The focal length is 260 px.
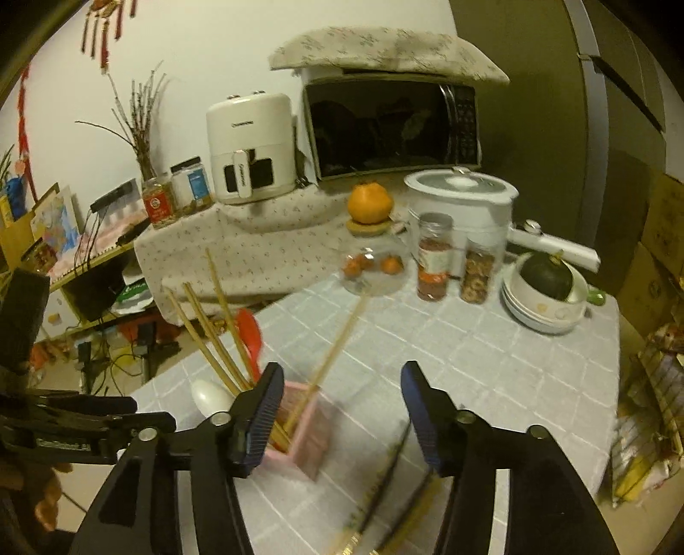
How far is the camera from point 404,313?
43.5 cm

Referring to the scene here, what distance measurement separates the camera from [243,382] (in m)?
0.225

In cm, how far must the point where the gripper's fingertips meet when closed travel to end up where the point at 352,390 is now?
21.8

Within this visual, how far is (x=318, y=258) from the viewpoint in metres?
0.706

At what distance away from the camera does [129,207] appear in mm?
725

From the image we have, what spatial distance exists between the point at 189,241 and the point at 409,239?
1.856 feet

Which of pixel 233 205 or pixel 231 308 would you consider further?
pixel 231 308

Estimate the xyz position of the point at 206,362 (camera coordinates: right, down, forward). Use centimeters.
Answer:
(-23.3, 10.5, 39.5)

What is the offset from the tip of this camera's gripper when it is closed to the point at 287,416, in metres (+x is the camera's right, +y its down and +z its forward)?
(-0.063, 0.090, 0.133)

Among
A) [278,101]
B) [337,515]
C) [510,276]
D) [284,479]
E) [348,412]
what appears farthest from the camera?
[278,101]

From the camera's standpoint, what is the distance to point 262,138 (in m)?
0.529

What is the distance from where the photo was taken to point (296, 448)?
18.2 cm

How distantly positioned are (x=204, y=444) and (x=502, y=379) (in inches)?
14.06

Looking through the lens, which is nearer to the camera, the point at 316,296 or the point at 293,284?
the point at 316,296

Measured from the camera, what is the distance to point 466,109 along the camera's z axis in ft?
1.612

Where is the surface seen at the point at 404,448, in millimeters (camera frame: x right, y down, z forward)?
(68, 167, 257)

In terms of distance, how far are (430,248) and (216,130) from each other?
0.578 metres

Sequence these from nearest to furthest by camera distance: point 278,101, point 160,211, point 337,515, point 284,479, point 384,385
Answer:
point 337,515, point 284,479, point 384,385, point 278,101, point 160,211

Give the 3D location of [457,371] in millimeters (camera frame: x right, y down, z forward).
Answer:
(156, 98, 329)

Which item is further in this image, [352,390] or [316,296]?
[316,296]

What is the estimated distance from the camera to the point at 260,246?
2.200 feet

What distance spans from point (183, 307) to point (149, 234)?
0.809 feet

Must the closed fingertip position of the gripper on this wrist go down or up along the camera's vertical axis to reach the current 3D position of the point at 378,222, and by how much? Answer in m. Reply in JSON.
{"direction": "up", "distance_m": 0.170}

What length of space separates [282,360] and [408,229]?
0.367 meters

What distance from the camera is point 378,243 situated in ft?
1.460

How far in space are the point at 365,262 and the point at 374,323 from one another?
11.0 centimetres

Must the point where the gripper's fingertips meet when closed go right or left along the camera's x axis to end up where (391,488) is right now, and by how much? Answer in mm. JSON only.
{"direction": "right", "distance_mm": 49}
